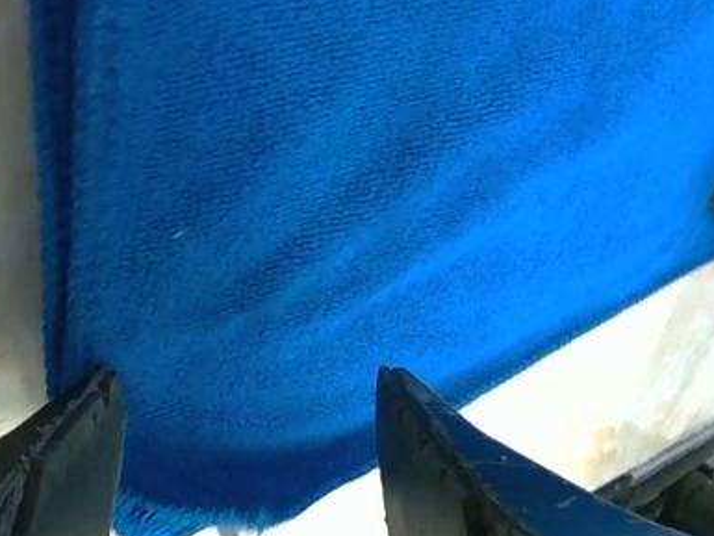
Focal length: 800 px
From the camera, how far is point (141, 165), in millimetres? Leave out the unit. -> 132
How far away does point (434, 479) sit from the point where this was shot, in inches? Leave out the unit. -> 4.2
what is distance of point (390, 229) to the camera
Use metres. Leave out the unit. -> 0.186
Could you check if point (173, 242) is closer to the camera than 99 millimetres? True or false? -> False.
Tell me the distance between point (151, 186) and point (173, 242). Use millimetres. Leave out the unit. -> 13
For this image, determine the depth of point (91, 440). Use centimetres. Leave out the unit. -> 11.8
